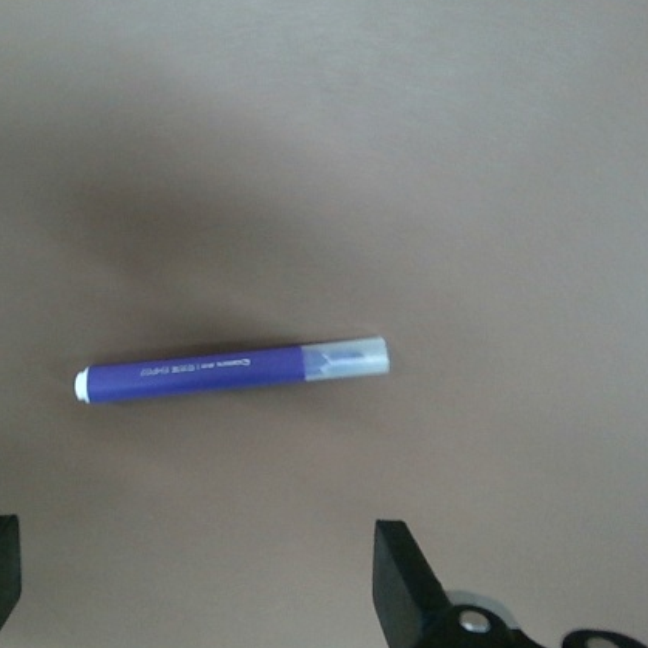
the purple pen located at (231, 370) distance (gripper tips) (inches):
3.7
